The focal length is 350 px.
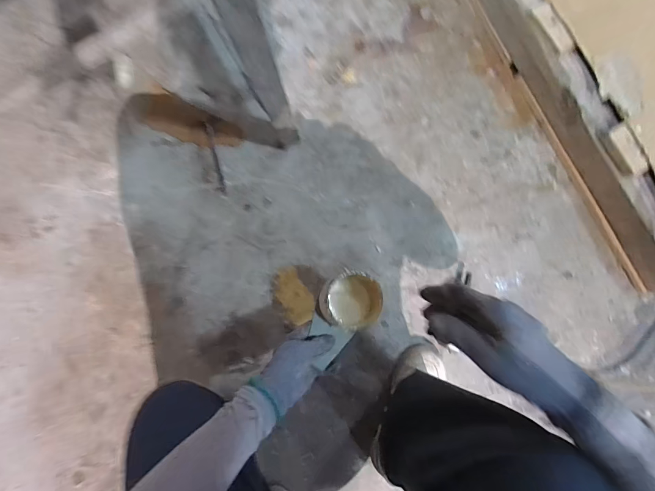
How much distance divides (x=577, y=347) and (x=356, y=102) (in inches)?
25.41

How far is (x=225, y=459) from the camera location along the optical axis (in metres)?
0.367

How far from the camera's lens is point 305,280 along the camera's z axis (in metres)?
0.688

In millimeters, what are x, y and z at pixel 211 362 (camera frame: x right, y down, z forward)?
(-229, 232, 688)

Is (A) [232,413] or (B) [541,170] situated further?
(B) [541,170]

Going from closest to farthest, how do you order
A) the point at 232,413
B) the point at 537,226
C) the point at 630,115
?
the point at 232,413
the point at 630,115
the point at 537,226

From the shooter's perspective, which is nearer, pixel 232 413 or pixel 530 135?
pixel 232 413

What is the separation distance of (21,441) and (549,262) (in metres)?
1.119

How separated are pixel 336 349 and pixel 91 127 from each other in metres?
0.694

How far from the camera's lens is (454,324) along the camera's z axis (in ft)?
0.991

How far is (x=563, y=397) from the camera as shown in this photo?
0.258 metres

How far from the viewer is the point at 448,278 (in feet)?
2.213

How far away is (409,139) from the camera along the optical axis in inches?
27.53

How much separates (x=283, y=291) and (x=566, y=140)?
0.609 metres

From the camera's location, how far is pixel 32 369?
0.707 meters

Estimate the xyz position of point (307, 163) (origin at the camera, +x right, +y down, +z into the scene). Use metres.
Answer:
(-0.039, -0.162, 0.689)

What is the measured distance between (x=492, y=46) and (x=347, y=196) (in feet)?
1.384

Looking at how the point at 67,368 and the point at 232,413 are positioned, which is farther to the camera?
the point at 67,368

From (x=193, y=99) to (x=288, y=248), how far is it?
1.183ft

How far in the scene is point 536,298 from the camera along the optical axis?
66.4 cm

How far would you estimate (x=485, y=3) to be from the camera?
69.1 cm

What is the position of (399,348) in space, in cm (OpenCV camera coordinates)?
(14.0, 20.0, 67.4)

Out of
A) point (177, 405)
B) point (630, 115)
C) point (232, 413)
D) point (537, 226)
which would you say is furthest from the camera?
point (537, 226)
